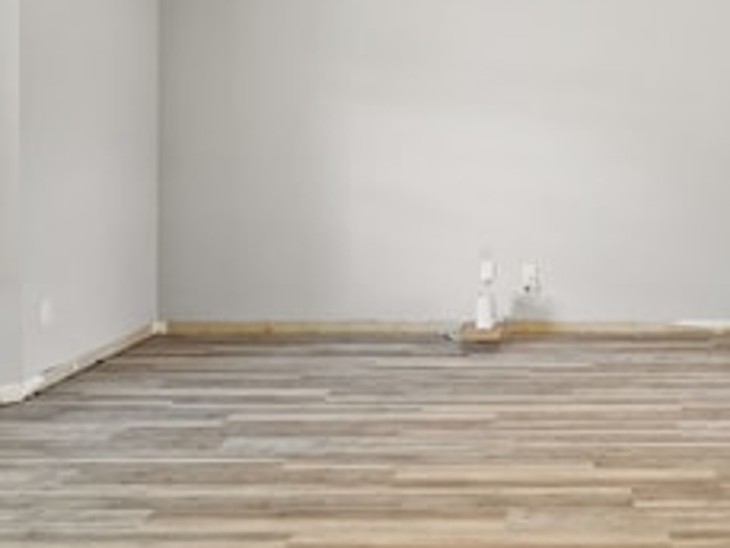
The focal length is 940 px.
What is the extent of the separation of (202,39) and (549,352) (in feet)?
9.58

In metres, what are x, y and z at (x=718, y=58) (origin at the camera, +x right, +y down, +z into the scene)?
(2.19, -1.32, 5.44)

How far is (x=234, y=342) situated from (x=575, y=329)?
208 centimetres

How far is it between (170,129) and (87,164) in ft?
2.70

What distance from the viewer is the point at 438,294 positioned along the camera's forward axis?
6042mm

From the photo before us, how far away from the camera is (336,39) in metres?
5.98

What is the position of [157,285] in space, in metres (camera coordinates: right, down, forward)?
(-1.23, 0.02, 6.41)

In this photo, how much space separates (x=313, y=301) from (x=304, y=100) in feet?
4.15

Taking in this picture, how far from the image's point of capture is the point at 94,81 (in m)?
5.53

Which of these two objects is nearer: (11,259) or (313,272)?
(11,259)

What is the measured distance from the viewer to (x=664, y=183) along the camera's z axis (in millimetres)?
5617

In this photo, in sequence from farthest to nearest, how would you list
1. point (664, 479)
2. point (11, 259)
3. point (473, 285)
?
point (473, 285), point (11, 259), point (664, 479)

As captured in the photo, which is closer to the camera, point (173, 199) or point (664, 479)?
point (664, 479)

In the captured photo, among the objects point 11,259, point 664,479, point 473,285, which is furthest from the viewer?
point 473,285

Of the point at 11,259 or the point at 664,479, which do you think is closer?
the point at 664,479

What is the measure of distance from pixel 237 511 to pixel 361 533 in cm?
50

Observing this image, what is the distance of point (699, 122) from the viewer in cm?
552

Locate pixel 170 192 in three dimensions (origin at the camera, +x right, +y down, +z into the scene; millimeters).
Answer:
(-1161, -547, 6308)

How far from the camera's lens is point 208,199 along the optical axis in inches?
247

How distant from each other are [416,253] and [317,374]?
44.7 inches

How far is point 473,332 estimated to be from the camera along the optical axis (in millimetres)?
5699

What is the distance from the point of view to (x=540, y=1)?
566cm

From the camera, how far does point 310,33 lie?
19.7 ft
